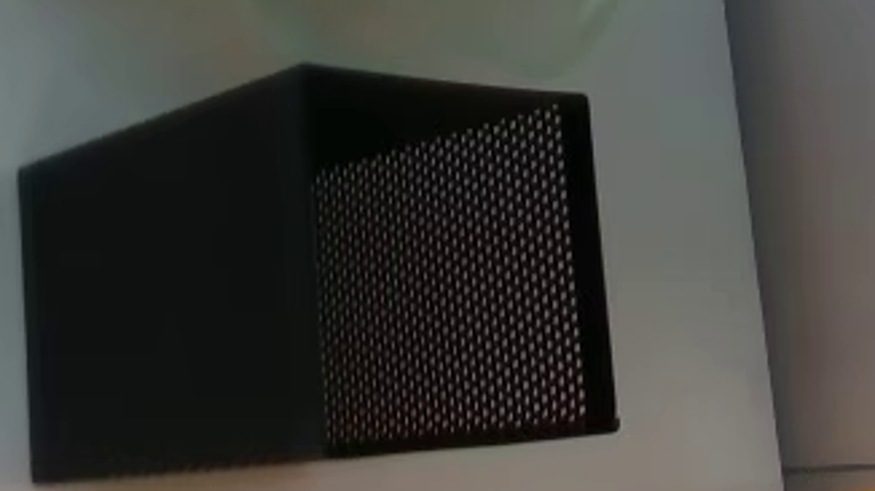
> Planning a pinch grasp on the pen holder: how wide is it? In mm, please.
The real-world width of the pen holder is close to 69 mm.
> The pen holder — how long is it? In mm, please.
The actual length of the pen holder is close to 127 mm.
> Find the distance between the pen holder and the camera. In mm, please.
Looking through the camera, the pen holder is about 286 mm away.
